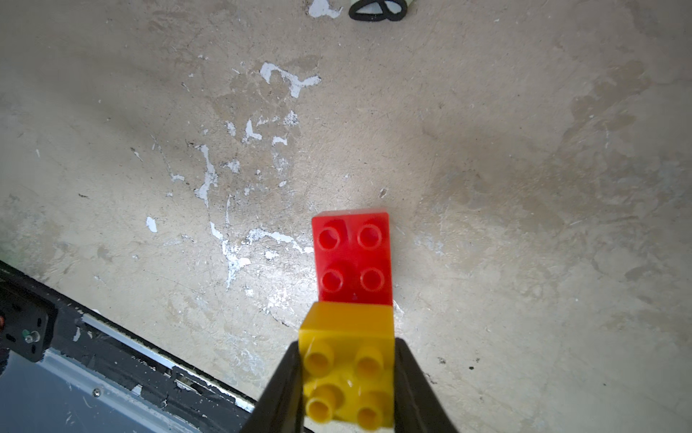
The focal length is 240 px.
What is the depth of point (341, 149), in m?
0.233
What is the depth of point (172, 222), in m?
0.266
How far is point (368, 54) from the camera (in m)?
0.221
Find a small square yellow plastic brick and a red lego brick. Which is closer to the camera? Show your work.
Small square yellow plastic brick: pixel (347, 332), depth: about 7.9 cm
Red lego brick: pixel (349, 233), depth: about 10.0 cm
Compare the depths: 7.9 < 10.0
Answer: small square yellow plastic brick
